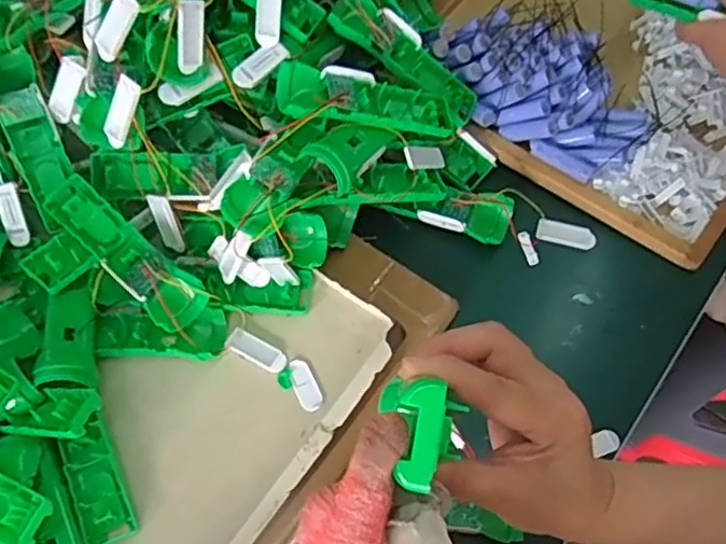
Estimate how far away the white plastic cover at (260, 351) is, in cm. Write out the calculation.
Opposite edges: (228, 335), (285, 367)
True size: about 5.9 cm
Size in the image = sqrt((285 - 228)^2 + (367 - 335)^2) = 65 px
Focal length: about 680 px
Distance = focal length * true size / size in the image = 680 * 5.9 / 65 = 61.7 cm
